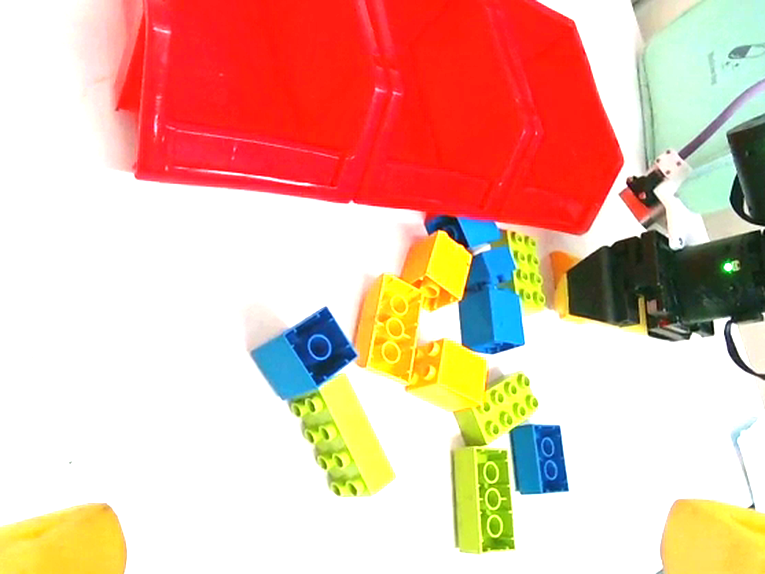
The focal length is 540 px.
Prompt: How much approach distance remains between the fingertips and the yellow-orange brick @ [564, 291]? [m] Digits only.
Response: 0.334

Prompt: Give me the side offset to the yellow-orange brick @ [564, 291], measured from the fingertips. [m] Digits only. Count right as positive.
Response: +0.142

